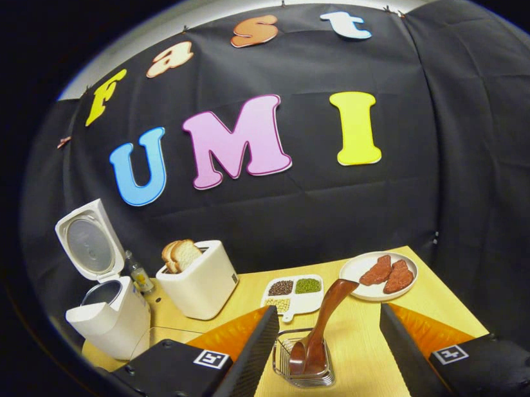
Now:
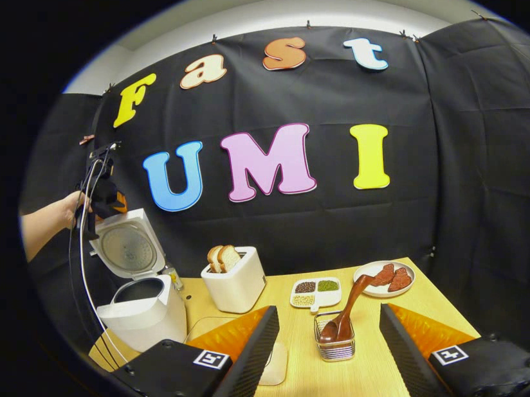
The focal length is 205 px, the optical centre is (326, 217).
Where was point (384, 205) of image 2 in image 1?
[376, 184]
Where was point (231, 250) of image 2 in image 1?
[189, 246]
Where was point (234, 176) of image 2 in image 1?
[198, 161]
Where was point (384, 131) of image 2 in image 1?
[371, 99]
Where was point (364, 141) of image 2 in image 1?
[347, 110]
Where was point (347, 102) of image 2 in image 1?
[325, 71]
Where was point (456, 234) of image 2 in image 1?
[463, 217]
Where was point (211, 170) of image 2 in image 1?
[174, 157]
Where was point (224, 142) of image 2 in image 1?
[186, 124]
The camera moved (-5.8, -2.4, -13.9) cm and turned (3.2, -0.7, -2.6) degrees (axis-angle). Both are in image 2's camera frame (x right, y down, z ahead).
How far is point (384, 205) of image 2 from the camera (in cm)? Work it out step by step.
Match in image 1: (376, 184)
Lens distortion: small
With the camera's turn undone = (376, 184) rotated by (-3.2, 0.7, 2.6) degrees = (379, 198)
Parallax in y = 198 - 205 = -7 px, too small to triangulate
Depth ≈ 85.3 cm
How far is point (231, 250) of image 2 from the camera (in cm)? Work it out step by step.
Match in image 1: (189, 246)
Lens distortion: too large to triangulate
Depth ≈ 57.0 cm
